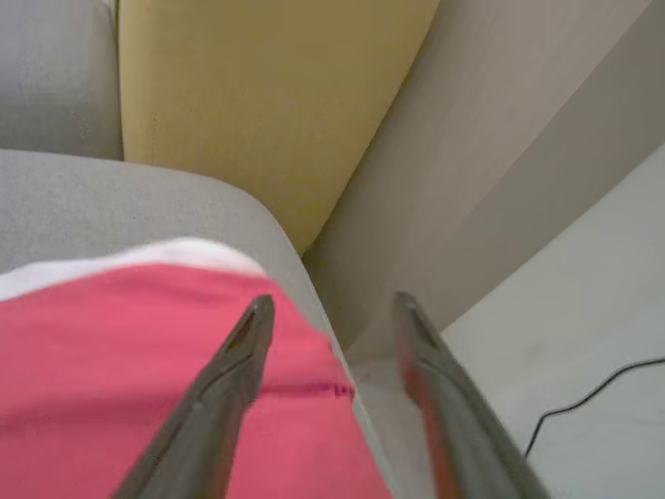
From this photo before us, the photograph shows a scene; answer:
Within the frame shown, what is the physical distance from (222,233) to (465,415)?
0.890 ft

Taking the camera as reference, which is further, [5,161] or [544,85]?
[544,85]

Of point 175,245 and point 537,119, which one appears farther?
point 537,119

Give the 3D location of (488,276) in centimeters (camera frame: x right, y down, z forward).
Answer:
(25.4, 4.5, 55.5)

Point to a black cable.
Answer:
(627, 368)

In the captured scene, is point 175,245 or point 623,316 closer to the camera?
point 175,245

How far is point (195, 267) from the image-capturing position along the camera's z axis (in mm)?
255

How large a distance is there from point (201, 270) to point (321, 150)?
25.4cm

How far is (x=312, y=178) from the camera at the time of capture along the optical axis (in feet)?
1.559

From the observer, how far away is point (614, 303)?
482 millimetres

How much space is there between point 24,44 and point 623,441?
3.049 ft

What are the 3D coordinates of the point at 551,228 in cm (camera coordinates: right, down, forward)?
(30.9, -3.0, 48.3)

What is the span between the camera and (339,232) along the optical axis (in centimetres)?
61.1

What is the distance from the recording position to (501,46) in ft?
1.243

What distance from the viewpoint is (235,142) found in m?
0.400

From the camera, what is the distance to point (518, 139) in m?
0.362

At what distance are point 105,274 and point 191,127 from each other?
21.6 centimetres

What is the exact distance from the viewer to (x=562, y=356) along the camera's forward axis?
0.535 meters
